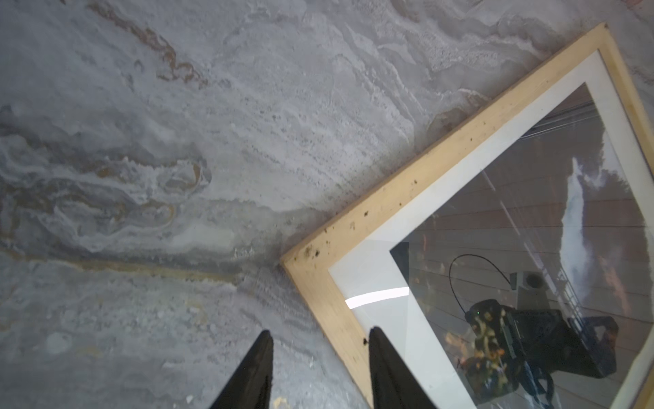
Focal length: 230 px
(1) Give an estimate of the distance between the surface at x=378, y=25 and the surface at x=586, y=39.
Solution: 242 mm
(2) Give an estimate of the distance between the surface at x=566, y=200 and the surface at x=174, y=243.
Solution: 345 mm
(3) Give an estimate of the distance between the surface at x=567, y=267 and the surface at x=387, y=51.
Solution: 257 mm
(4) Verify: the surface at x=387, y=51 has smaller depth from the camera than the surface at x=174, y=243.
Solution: no
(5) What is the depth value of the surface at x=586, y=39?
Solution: 243 mm
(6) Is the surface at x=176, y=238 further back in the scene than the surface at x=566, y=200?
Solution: no
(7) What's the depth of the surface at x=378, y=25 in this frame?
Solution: 188 mm
